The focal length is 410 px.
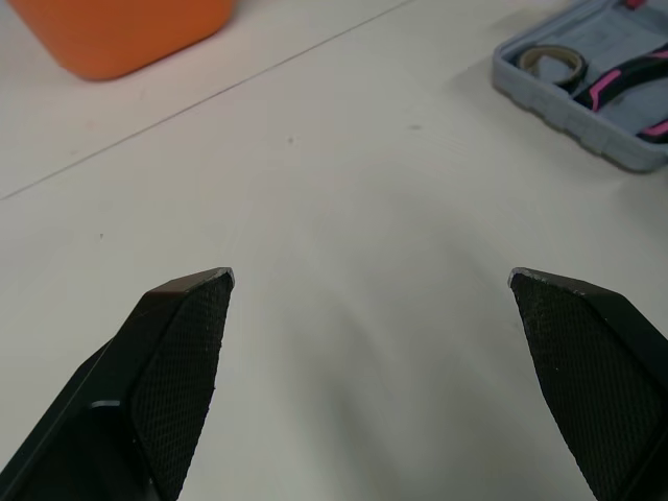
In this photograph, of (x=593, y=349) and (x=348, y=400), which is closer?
(x=593, y=349)

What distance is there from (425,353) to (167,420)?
12.8 centimetres

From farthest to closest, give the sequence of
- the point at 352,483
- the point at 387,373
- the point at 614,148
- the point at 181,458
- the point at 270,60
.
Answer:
the point at 270,60 > the point at 614,148 > the point at 387,373 > the point at 352,483 > the point at 181,458

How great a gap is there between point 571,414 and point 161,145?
10.77 inches

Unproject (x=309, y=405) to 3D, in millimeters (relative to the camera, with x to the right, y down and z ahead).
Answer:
(-11, 63, 166)

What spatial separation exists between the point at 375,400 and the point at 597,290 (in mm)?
110

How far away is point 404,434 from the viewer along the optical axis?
15.6cm

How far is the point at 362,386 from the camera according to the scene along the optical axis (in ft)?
0.557

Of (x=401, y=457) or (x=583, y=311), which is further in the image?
(x=401, y=457)

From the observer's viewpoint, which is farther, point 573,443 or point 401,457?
point 401,457

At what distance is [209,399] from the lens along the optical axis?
0.083m

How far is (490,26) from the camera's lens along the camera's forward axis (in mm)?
301

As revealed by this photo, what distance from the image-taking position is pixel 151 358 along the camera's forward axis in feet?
0.198

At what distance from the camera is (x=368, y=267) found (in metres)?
0.201

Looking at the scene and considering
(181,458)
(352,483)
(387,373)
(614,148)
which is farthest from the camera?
(614,148)

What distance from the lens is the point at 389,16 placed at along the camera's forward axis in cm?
32.8

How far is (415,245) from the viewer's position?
0.674 ft

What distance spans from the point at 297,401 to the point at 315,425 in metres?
0.012

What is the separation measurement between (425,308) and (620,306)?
0.117 m

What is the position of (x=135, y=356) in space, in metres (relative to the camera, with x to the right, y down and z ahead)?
(-0.030, 0.016, 0.060)

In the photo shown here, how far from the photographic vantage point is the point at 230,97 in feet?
0.963

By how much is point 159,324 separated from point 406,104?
0.236 m

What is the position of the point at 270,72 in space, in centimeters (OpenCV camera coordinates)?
(-4.9, -13.1, 30.5)
